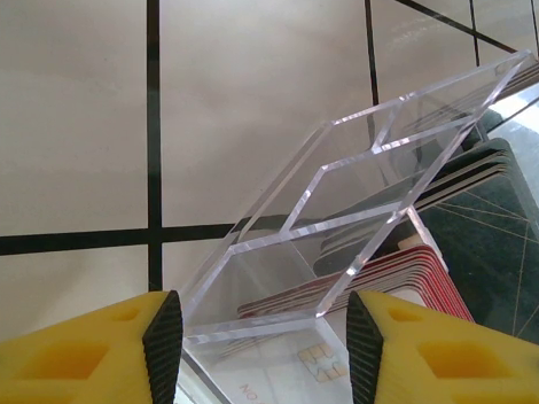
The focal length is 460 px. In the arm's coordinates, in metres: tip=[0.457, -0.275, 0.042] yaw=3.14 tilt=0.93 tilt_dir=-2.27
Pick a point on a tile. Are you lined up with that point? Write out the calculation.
Tile: pixel (20, 43)
Where the gripper would land, going straight down: (177, 298)
Gap right in the image ≈ -0.044 m
Gap up in the image ≈ 0.059 m
Image right, in the arm's axes = (cos(yaw), sin(yaw)) = (cos(3.14), sin(3.14)) = (-1.000, 0.002)
Image up, in the arm's axes = (-sin(yaw), cos(yaw)) = (-0.002, -1.000)
Move = gap right × image right + gap up × image up = -0.044 × (-1.000, 0.002) + 0.059 × (-0.002, -1.000) = (0.044, -0.059) m
New position = tip + move = (0.457, -0.275) + (0.044, -0.059) = (0.501, -0.334) m
Distance to move = √(0.044² + (-0.059)²) = 0.074 m
Lined up (within 0.02 m)? 0.074 ≥ 0.02, so no
